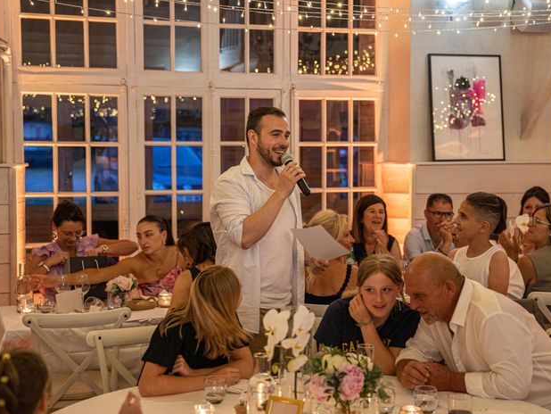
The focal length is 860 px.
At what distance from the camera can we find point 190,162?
7.25 meters

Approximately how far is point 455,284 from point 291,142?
434cm

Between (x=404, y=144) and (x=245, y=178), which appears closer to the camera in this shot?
(x=245, y=178)

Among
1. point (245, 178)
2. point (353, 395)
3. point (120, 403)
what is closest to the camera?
point (353, 395)

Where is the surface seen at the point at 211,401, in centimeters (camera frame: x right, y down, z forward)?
(-22, 67, 297)

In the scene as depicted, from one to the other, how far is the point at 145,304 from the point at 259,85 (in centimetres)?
273

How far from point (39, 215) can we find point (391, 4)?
11.4 feet

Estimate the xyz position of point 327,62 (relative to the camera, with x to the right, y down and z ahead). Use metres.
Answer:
(0.46, -1.27, 7.55)

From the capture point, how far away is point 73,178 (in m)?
6.99

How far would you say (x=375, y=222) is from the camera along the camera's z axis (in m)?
5.96

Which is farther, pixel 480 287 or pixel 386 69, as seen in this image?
pixel 386 69

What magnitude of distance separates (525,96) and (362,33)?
152cm

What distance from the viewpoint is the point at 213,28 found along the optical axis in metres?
7.18

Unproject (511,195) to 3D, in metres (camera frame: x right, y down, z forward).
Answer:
(2.02, -0.10, 7.36)

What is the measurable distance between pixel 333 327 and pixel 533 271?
2.00 metres

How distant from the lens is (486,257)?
14.0 ft

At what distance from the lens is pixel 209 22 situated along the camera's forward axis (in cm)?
716

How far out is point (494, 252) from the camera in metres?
4.26

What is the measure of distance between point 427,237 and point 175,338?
362 cm

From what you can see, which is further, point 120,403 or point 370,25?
point 370,25

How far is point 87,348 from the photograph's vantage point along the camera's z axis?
4.57 m

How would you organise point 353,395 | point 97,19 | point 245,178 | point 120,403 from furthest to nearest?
1. point 97,19
2. point 245,178
3. point 120,403
4. point 353,395

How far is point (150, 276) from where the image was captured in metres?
5.71
